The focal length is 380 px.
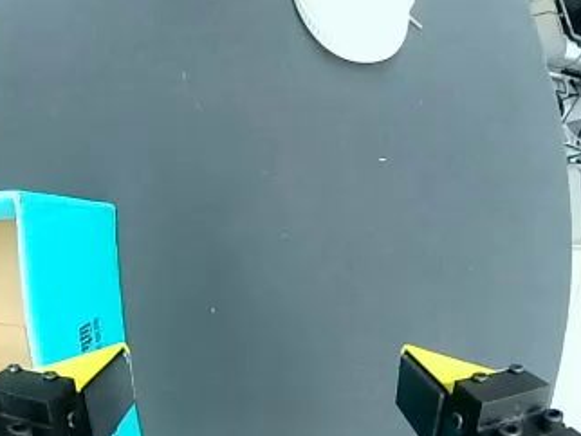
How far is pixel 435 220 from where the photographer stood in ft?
1.07

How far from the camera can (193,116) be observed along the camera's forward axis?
0.31 metres

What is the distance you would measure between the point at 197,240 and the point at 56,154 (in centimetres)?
15.6

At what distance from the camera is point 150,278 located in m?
0.31

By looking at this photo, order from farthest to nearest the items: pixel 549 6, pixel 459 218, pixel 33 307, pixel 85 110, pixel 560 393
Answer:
pixel 560 393 → pixel 549 6 → pixel 459 218 → pixel 85 110 → pixel 33 307

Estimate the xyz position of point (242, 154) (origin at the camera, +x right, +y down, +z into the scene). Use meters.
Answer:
(-0.039, -0.053, 0.312)

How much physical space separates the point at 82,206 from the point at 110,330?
10.4 centimetres

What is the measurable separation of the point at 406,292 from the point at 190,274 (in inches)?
7.45

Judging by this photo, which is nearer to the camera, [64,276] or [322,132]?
[64,276]

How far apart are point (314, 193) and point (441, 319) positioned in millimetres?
168

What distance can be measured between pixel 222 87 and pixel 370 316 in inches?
9.31

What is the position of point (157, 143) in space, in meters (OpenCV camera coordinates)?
(-0.112, -0.064, 0.306)

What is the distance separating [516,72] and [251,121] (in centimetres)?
28.8

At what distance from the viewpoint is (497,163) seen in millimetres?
334

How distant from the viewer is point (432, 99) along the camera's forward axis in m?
0.33

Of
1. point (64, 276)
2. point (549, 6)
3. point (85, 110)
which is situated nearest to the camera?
point (64, 276)

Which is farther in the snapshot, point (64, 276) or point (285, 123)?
point (285, 123)

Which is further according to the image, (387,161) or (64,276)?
(387,161)

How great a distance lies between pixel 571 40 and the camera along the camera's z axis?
31.72 inches

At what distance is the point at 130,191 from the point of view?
30.4 cm

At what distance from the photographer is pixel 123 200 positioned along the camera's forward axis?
30.3 centimetres

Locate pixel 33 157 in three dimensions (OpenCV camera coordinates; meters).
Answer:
(-0.239, -0.057, 0.295)

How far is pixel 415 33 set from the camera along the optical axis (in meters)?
0.33
